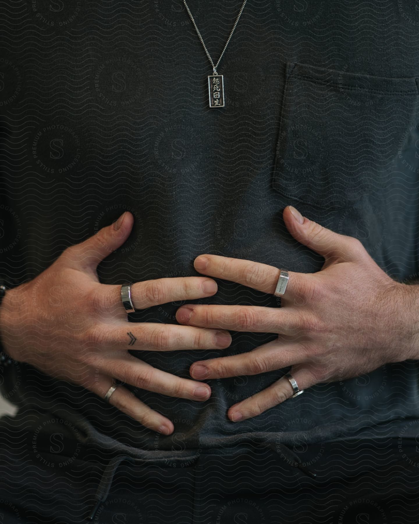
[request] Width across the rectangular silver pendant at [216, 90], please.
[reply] It measures about 1.3 centimetres.
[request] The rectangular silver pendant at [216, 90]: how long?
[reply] Looks like 2.8 centimetres.
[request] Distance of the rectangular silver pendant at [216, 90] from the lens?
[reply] Roughly 56.8 centimetres from the viewpoint.
